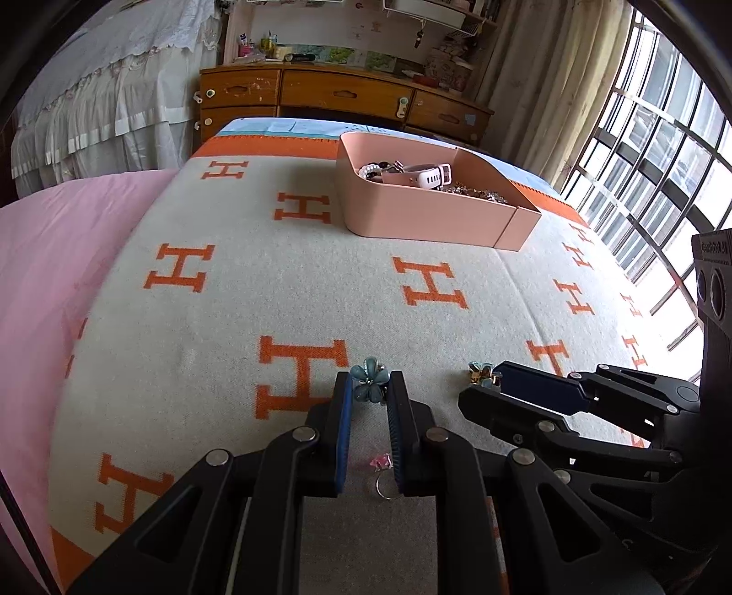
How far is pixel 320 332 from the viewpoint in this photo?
0.151 meters

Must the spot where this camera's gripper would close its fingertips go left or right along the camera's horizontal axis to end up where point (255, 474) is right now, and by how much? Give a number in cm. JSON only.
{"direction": "left", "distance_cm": 3.1}

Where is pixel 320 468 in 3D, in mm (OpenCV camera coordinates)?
(-12, 44, 70)

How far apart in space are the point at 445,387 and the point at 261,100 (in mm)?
1143

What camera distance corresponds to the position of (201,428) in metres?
0.106

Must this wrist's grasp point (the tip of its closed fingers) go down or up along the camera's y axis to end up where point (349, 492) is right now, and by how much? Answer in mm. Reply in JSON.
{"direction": "down", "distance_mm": 44}

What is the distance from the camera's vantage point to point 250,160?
0.865ft

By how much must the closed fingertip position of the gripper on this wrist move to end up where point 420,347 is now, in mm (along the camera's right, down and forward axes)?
(32, -14, 27)

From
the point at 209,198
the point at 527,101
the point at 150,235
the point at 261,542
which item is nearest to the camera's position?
the point at 261,542

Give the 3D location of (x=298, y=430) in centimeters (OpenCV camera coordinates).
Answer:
(-2.0, 3.7, 7.9)

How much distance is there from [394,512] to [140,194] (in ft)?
2.060

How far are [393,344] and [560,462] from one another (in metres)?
0.106

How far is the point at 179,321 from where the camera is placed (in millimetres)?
135

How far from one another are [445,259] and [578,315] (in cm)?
14.8

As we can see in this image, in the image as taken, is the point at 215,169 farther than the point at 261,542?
Yes

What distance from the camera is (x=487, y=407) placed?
0.378ft

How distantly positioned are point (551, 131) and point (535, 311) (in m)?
0.777

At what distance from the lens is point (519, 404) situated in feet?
0.337

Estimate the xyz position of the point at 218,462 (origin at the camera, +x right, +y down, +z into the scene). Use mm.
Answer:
(-41, 42, 63)

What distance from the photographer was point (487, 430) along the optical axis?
0.132m

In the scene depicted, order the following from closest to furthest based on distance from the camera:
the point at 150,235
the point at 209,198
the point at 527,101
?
1. the point at 150,235
2. the point at 209,198
3. the point at 527,101

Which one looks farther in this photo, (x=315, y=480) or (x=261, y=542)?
(x=315, y=480)

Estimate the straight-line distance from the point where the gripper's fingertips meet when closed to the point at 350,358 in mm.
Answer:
18

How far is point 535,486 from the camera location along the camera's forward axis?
5.2cm

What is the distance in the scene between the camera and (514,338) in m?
0.177

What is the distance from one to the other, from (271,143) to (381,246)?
0.233 metres

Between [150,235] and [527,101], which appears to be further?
[527,101]
